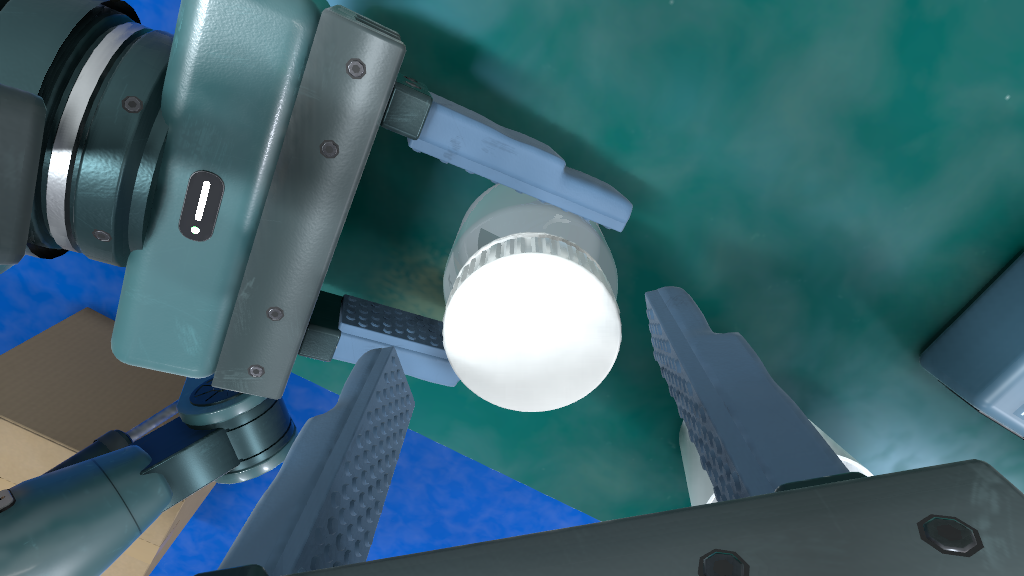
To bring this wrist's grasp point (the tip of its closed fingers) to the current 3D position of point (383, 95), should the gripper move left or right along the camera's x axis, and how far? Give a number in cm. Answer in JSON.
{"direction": "left", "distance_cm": 3.5}

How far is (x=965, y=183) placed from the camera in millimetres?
222

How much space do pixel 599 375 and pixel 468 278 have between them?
1.88 inches

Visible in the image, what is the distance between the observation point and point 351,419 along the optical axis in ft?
0.397

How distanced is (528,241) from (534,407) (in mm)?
50

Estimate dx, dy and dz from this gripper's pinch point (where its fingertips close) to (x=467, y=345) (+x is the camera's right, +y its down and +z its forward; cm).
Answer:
(-1.6, -0.1, 0.4)

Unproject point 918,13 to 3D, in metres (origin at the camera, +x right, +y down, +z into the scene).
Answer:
(0.148, -0.100, 0.199)

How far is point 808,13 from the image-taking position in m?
0.200

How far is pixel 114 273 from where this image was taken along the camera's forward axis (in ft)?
3.460

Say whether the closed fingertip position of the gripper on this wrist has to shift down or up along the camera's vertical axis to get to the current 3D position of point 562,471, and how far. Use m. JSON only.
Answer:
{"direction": "down", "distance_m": 0.077}

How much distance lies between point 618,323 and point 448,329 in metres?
0.048

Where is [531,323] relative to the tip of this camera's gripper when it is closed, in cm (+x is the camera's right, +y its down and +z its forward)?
(0.2, -0.7, 0.1)

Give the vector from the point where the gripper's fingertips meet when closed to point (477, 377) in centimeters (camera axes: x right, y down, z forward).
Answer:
(-1.4, 0.9, 0.8)

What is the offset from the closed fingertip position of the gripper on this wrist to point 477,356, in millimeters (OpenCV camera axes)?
(-13, 3, 6)

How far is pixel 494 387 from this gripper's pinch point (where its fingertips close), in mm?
18

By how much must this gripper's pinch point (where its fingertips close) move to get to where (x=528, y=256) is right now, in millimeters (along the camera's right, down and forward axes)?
(1, -26, -6)

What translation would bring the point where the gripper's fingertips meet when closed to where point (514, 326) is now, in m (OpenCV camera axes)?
(-0.003, -0.006, 0.002)

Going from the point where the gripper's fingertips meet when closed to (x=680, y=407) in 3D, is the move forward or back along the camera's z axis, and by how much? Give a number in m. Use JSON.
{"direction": "back", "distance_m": 0.029}

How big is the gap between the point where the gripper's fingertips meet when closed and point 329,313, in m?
0.072

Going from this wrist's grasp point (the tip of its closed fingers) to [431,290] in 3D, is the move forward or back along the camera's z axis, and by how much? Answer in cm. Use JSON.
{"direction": "forward", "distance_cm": 9.2}
